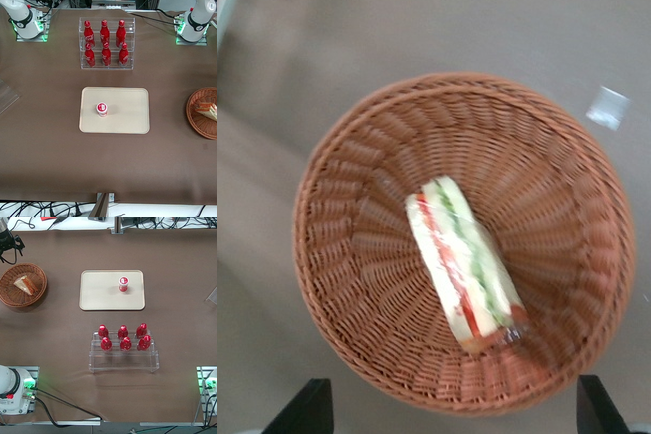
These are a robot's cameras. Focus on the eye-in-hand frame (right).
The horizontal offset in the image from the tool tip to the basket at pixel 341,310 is 12 cm left.
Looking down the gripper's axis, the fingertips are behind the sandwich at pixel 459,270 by 15 cm.
